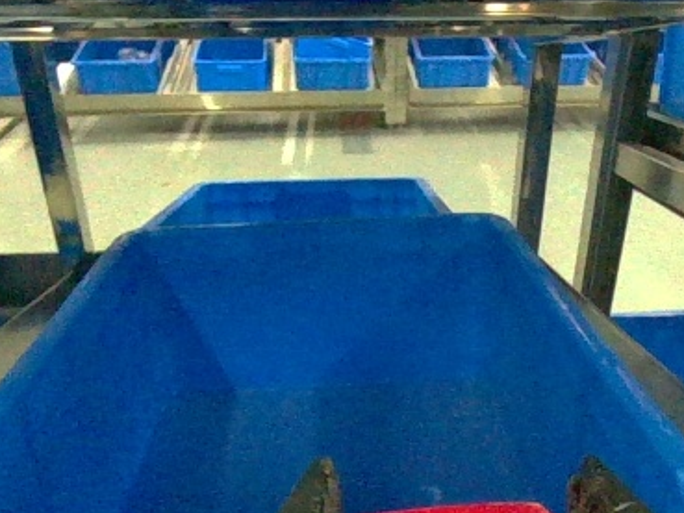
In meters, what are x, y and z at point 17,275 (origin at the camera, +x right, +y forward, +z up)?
(-0.482, 1.146, -0.030)

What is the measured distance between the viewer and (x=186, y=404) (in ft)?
2.21

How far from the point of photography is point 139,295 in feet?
2.04

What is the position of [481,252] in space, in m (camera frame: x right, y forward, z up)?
(0.122, 0.651, 0.002)

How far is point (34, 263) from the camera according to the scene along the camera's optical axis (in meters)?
1.15

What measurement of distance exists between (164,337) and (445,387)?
0.845ft

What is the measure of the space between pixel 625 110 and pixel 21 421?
868 millimetres

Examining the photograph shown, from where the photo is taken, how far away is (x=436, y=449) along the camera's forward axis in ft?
1.97

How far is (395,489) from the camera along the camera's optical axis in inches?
21.97

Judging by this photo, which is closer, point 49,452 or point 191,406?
point 49,452

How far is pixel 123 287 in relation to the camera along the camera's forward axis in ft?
1.93

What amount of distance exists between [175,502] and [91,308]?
0.16 metres

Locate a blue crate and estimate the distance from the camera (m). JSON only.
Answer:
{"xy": [253, 415], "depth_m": 0.660}

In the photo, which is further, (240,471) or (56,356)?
(240,471)

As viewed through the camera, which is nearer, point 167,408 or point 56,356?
point 56,356

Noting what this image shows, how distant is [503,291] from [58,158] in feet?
2.33

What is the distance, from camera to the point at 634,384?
37.2 centimetres

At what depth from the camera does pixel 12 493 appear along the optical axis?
1.182 ft
